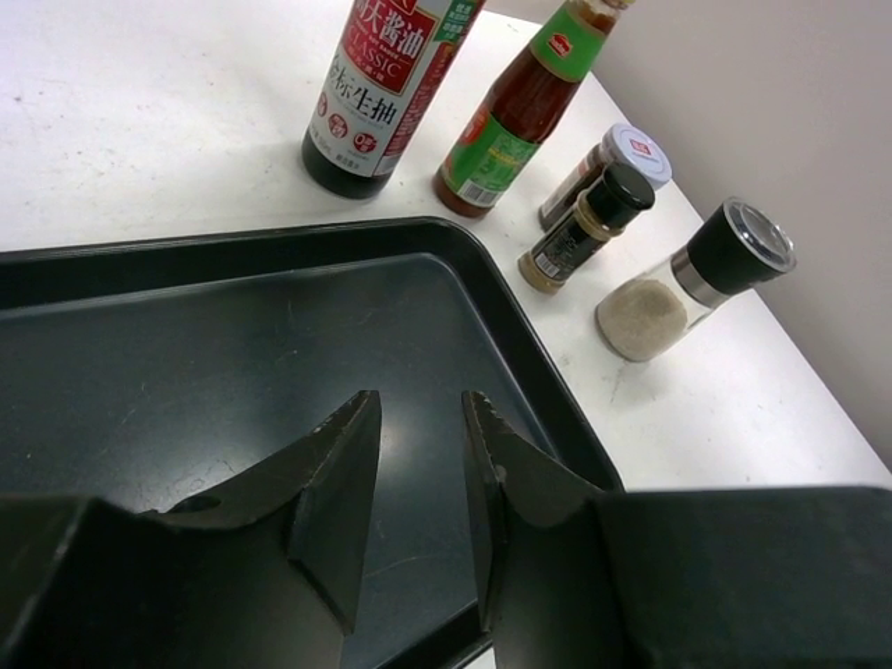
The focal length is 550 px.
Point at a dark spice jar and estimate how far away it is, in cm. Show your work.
Location: (605, 208)
Endpoints: (531, 285), (641, 175)
Size in pixels = sqrt((641 - 531)**2 + (285 - 175)**2) = 156 px
Real size ~ 11.0 cm
Distance from the camera = focal length * real size / size in pixels = 550 * 11.0 / 156 = 38.8 cm
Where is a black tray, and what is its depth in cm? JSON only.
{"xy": [165, 363], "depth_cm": 26.3}
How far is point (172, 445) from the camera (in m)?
0.25
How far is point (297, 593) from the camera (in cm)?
7.6
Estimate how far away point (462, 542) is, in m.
0.29
